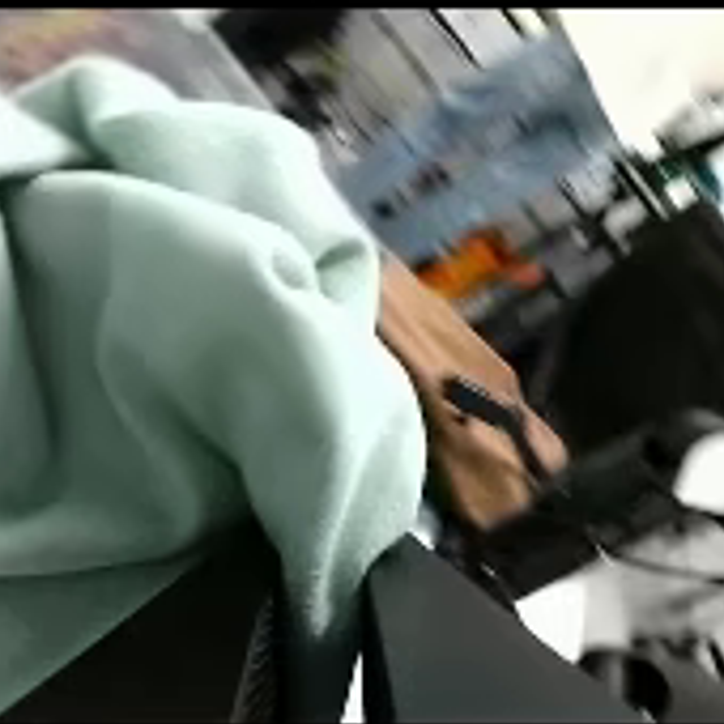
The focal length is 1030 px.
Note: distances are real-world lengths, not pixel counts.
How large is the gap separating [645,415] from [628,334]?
0.450 ft

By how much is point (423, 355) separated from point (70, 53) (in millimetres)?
414

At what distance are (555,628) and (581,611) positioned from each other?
0.282 feet

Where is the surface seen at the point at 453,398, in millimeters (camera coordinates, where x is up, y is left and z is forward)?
(-33, -82, 923)

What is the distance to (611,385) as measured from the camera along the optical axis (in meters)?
1.744

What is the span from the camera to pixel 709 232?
1621 mm

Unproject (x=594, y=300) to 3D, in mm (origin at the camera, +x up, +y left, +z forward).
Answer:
(105, -392, 1754)

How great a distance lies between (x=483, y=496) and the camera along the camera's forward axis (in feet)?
3.292

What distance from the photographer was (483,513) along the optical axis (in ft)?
3.303

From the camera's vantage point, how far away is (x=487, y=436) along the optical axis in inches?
38.99

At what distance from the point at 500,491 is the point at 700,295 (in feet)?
2.531

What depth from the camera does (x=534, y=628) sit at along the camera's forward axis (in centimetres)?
104.4

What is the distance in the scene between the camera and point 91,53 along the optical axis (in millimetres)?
921

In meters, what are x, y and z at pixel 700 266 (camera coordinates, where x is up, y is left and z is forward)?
(0.150, -0.531, 1.633)

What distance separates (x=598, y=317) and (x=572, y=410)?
0.171m

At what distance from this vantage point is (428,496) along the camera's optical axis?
100.4 centimetres

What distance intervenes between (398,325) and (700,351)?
2.832 feet

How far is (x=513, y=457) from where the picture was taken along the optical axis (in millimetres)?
1017
